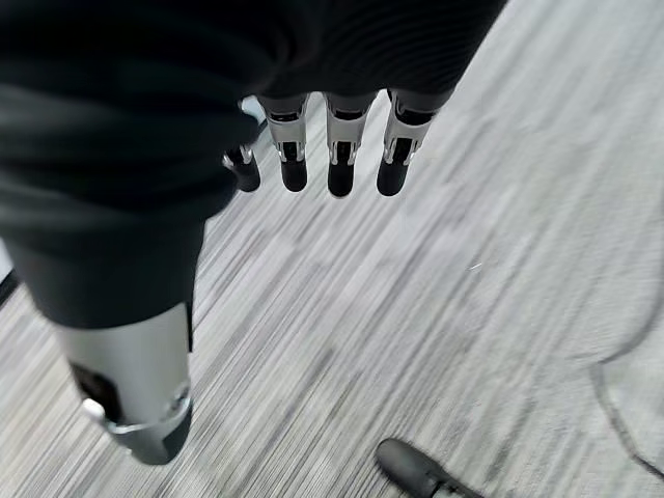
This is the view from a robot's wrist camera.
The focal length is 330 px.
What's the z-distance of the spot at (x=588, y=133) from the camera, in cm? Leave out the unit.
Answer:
63.4
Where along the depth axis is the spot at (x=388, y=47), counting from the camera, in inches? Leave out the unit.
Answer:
2.9
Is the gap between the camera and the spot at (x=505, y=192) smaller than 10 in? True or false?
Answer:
False.
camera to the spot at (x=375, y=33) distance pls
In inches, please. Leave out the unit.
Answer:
2.7
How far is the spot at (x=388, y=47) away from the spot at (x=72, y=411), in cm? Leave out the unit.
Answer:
107.1
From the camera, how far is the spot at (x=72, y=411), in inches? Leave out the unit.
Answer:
32.8
